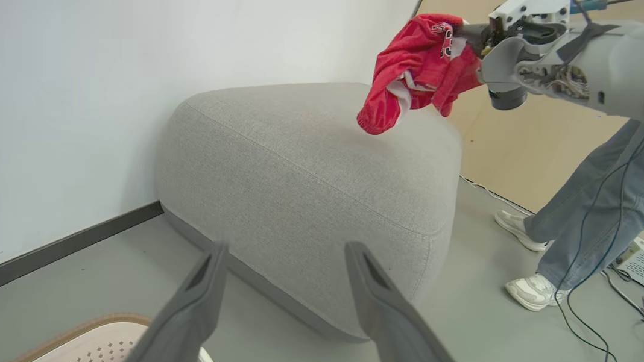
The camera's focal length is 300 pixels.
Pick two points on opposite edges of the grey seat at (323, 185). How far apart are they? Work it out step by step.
Real size ≈ 50.8 cm
Opposite edges: (193, 96), (441, 266)
Apparent size = sqrt((441 - 193)^2 + (266 - 96)^2) = 301 px
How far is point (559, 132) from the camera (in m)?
1.486
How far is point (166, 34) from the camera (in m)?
0.497
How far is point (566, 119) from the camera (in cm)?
145.3
